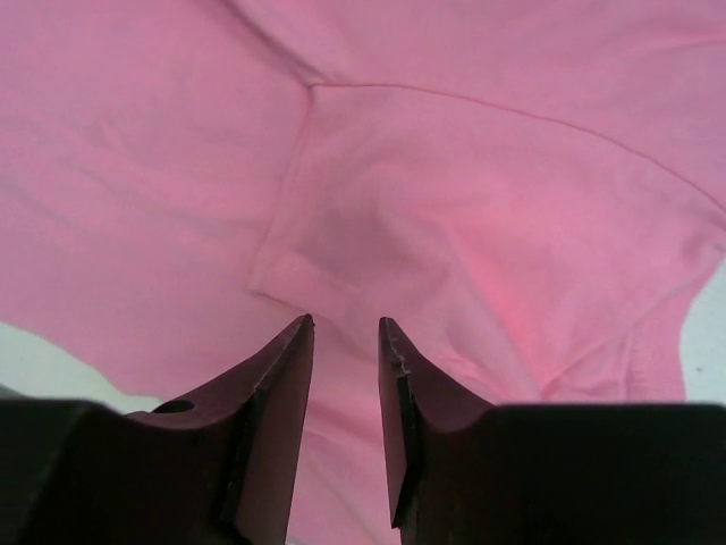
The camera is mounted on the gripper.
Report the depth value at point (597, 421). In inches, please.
1.3
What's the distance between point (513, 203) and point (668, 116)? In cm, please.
7.7
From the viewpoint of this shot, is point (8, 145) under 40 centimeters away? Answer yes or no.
Yes
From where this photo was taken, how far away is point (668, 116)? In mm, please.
197
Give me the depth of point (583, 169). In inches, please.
8.1
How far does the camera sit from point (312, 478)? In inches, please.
10.4
